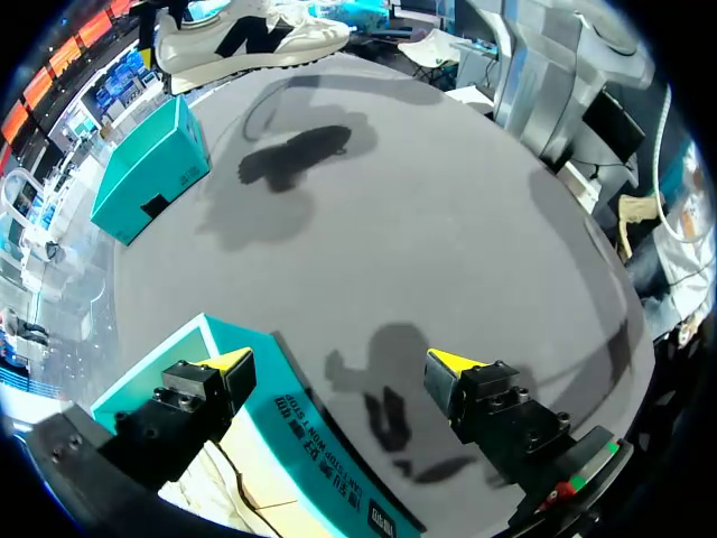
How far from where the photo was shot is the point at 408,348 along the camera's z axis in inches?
10.50

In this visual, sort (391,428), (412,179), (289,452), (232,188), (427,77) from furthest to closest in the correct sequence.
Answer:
(427,77) → (232,188) → (412,179) → (391,428) → (289,452)

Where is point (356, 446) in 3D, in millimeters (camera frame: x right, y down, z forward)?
(6, 214, 226)

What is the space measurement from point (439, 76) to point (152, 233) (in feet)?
7.97

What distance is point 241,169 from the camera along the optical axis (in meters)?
0.41

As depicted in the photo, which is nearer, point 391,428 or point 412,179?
point 391,428

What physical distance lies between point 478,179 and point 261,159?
41.1 centimetres

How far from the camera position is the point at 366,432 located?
0.764ft

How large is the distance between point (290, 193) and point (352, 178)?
10.4 centimetres

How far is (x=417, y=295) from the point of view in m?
0.29

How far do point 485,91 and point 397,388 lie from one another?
50.92 inches

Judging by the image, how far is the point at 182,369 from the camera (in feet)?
0.22

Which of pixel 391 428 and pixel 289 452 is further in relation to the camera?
pixel 391 428

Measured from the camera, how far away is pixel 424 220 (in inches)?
12.87

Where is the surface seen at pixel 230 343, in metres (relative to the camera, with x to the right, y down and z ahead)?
(-0.101, 0.063, 0.173)

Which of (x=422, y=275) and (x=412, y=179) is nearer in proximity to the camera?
(x=422, y=275)

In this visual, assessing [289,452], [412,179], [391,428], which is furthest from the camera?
[412,179]

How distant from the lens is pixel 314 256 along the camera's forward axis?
324mm

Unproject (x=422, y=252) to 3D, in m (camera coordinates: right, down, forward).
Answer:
(0.096, -0.021, 0.309)

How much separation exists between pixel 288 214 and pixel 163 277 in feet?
0.91

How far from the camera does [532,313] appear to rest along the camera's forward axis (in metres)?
0.26

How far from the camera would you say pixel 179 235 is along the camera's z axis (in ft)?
1.23

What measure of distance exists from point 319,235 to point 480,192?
26.9 cm
